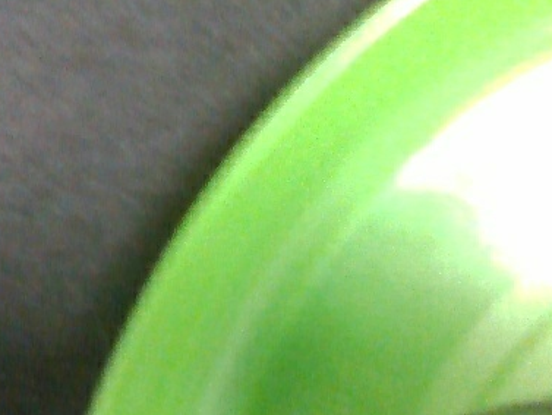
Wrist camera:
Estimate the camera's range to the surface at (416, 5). 95 mm
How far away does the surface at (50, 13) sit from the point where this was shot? 112 mm
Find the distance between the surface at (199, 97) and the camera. 113 mm
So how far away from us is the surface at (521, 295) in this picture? 113 mm
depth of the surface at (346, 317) 111 mm
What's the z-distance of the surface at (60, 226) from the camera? 112 mm
